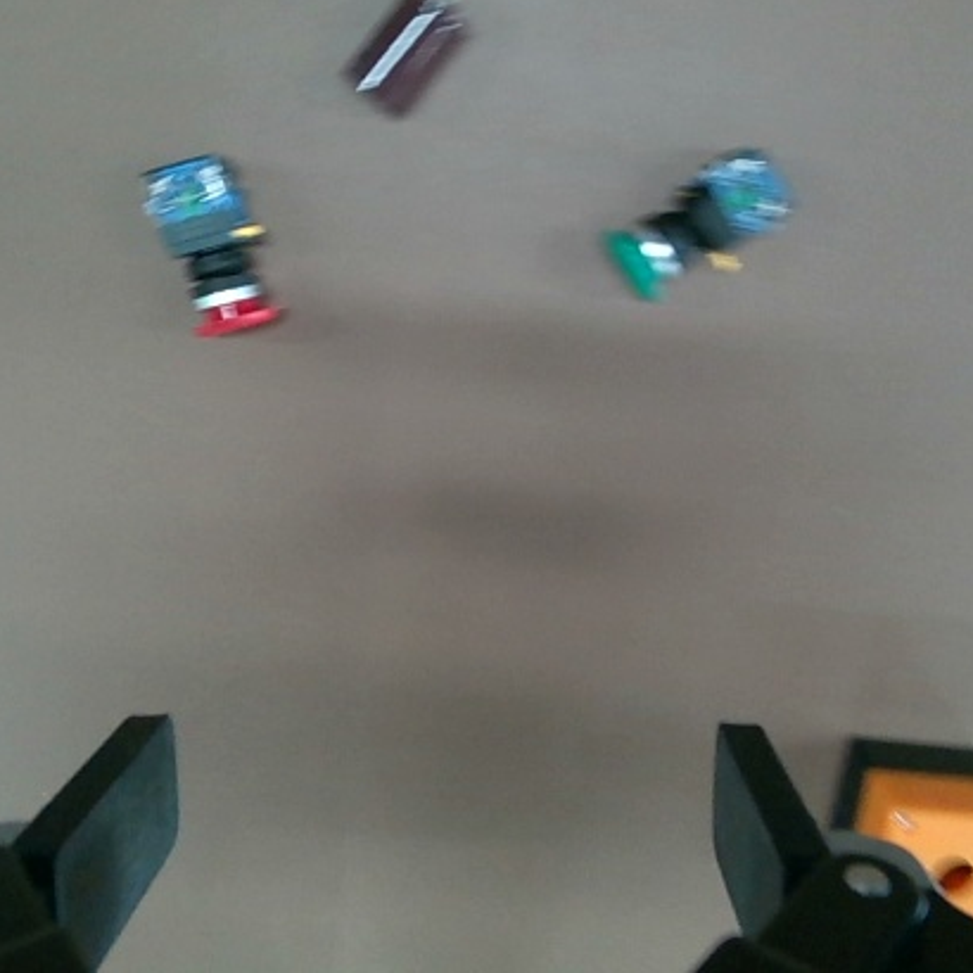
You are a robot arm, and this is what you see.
To reach the dark maroon block, the hand has to go left.
Depth-wise, along the approach, the dark maroon block lies in front of the fingers by 25.7 cm.
